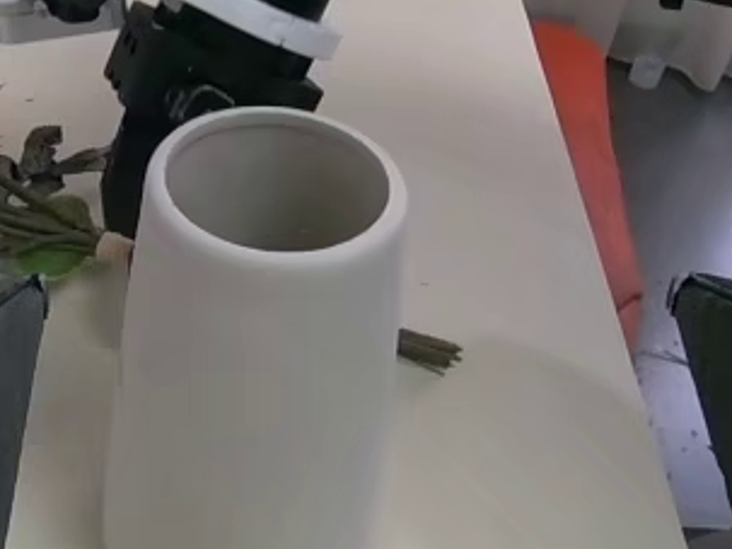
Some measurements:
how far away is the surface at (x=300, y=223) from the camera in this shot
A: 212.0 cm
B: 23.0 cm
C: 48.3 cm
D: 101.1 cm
B
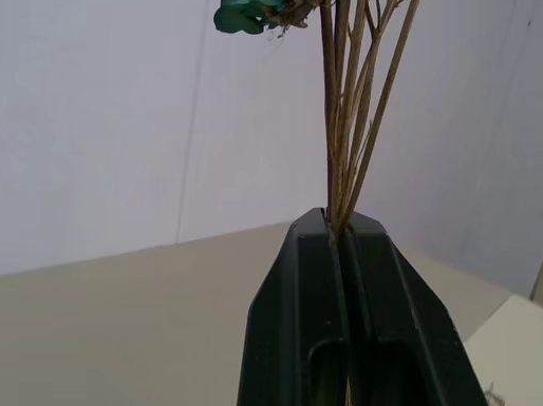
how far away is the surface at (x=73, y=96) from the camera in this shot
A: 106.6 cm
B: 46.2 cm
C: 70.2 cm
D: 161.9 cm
B
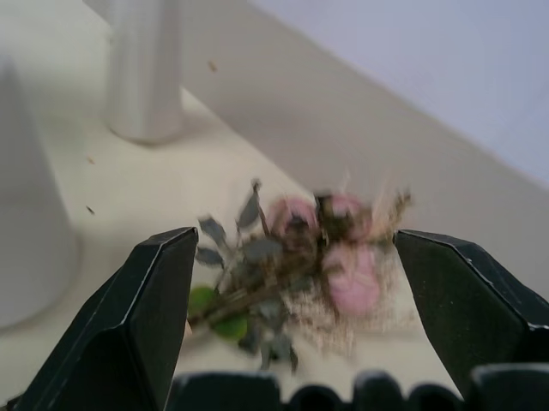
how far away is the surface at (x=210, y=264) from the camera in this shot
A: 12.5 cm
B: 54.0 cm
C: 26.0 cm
C
